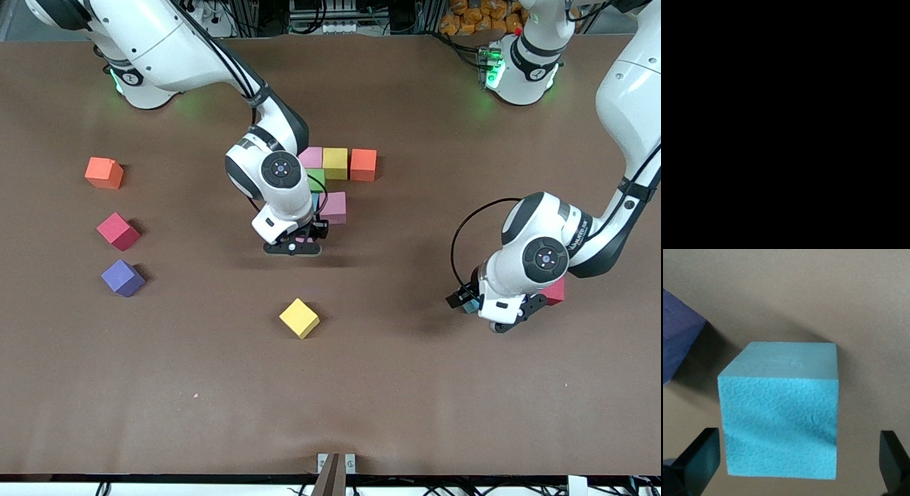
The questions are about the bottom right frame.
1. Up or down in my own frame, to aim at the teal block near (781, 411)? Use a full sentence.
Judging by the wrist camera, the tool tip reaches alignment with the teal block near (781, 411) by moving up.
